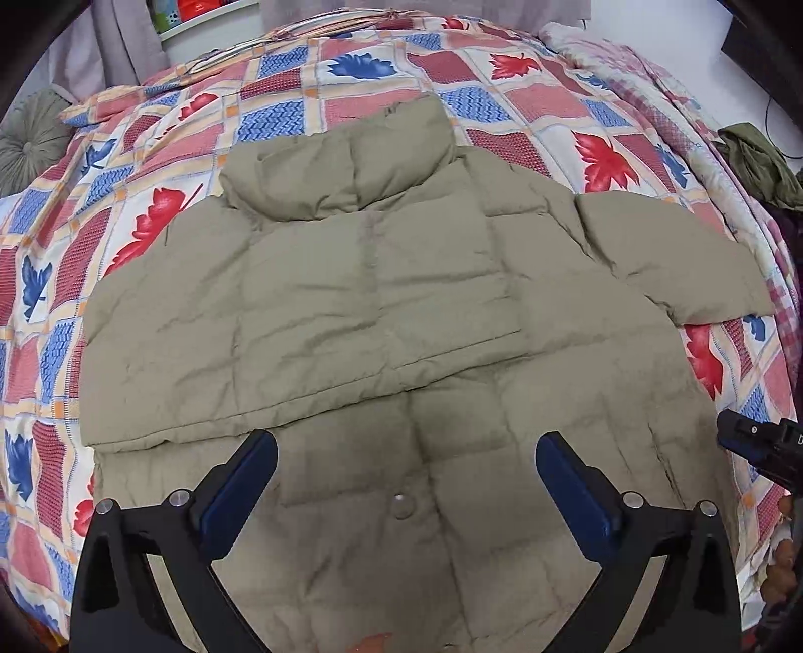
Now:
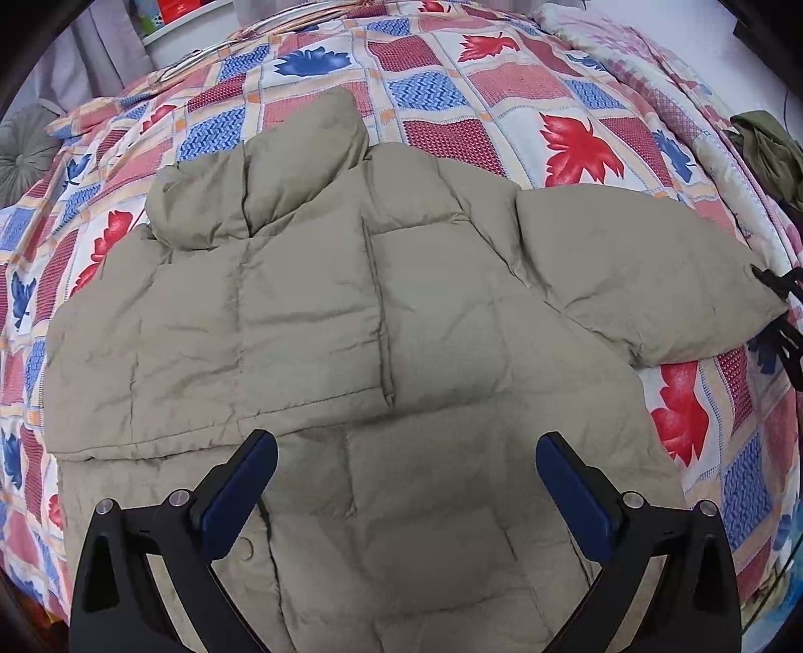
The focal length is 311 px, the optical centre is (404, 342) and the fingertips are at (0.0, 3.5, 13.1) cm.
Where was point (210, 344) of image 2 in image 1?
[348, 301]
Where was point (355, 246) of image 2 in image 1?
[483, 223]
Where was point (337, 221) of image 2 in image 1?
[461, 203]
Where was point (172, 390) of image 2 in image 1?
[299, 349]
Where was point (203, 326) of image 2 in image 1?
[337, 285]
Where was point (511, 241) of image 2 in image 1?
[581, 230]
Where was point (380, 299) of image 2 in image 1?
[503, 267]
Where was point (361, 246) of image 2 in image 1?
[487, 224]
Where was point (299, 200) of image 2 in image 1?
[408, 184]
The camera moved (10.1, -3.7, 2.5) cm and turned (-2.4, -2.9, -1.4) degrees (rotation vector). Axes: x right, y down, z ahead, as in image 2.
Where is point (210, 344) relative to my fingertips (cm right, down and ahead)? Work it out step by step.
In image 1: (348, 301)
Lens distortion: too large to triangulate
Estimated depth ≈ 17.6 cm
Right of the camera ≈ -12.8 cm
Down from the camera ≈ 0.1 cm
From the fingertips = (right, down, depth) - fingertips = (-12.8, 0.1, 17.6) - (0.0, 3.5, 13.1) = (-12.8, -3.4, 4.5) cm
Between the fingers? no
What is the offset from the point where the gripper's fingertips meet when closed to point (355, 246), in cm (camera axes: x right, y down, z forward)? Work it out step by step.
In image 1: (483, 223)
Lens distortion: small
Corrected for the turn = (483, 223) rotated by (2.4, 2.9, 1.4) degrees = (505, 208)
Disparity in x = 505 - 355 = 150 px
Pixels from centre = 505 - 404 = 101 px
Depth = (focal length * move right - pixels from centre * move ahead) / disparity = (311 * 10.1 - 101 * 2.5) / 150 = (3141.1 - 252.5) / 150 = 2888.6 / 150 = 19.3 cm
Right of the camera ≈ -3.2 cm
Down from the camera ≈ -6.3 cm
From the fingertips = (right, down, depth) - fingertips = (-3.2, -6.3, 19.3) - (0.0, 3.5, 13.1) = (-3.2, -9.8, 6.2) cm
Between the fingers? no
